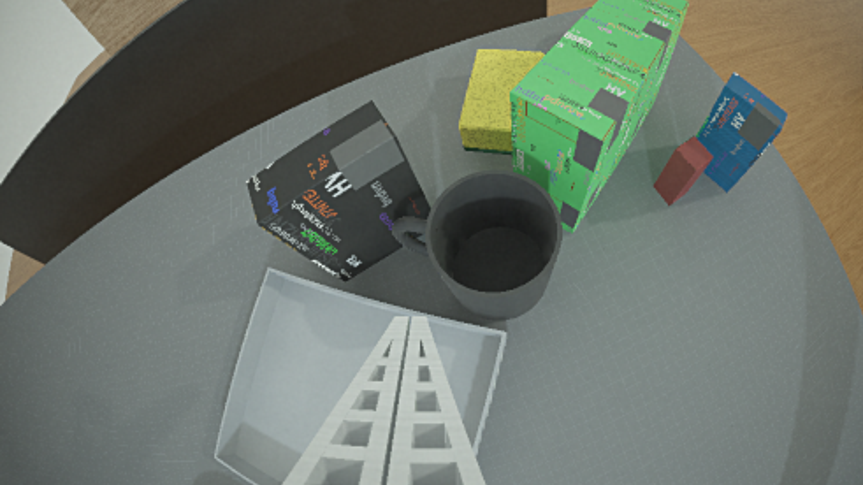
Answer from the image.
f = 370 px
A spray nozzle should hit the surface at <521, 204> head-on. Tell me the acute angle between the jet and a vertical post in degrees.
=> around 90°
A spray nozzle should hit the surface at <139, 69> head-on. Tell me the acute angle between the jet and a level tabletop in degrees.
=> around 0°
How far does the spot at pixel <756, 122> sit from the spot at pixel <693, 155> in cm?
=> around 6 centimeters
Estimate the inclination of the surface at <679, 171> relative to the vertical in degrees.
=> around 0°
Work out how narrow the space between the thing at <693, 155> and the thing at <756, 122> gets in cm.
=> around 3 centimeters
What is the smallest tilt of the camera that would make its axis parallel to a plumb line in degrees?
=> around 24°
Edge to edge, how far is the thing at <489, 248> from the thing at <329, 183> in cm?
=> around 1 centimeter
